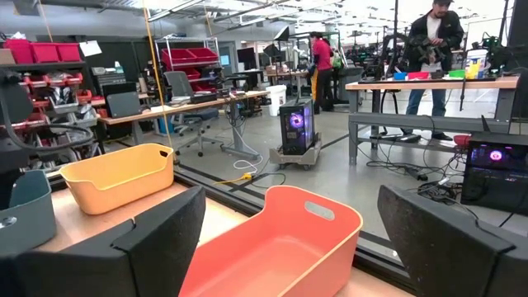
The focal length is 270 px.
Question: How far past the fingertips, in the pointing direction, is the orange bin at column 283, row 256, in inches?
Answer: Roughly 7.2 inches

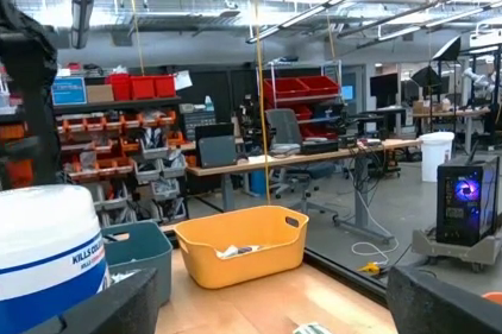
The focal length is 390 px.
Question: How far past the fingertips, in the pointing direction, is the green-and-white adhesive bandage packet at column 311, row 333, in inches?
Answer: Roughly 10.6 inches

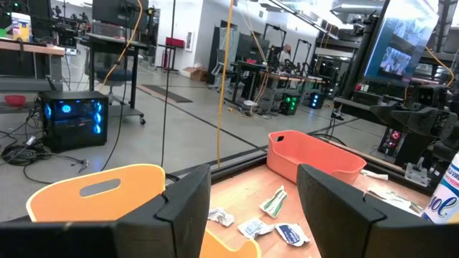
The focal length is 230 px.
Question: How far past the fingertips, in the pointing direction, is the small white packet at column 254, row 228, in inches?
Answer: Roughly 7.2 inches

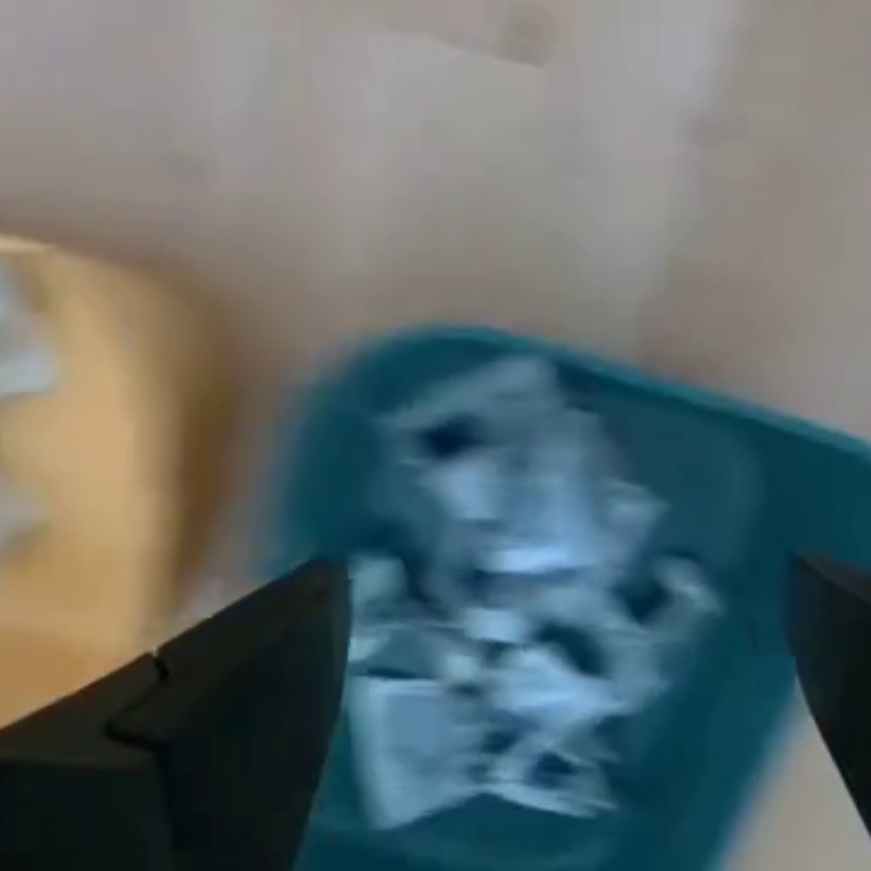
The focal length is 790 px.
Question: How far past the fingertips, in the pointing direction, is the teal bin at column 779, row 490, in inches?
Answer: Roughly 4.4 inches

